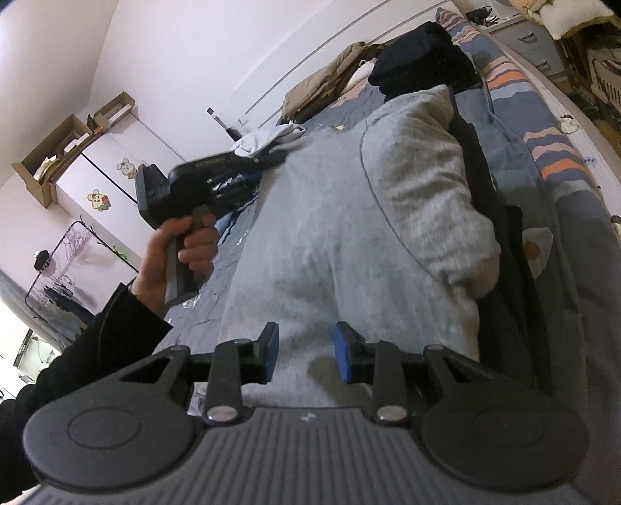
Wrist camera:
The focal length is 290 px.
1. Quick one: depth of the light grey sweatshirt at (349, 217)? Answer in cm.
Estimated at 15.0 cm.
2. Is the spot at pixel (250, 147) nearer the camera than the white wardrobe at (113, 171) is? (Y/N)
Y
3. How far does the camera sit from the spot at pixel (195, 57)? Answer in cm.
Roughly 173.5 cm.
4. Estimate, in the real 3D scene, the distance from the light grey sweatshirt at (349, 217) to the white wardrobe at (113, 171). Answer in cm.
I get 284.3 cm.
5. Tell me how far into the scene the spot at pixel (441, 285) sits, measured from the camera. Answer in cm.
10.3 cm or so.
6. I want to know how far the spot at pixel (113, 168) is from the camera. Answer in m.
It's 2.164 m away.
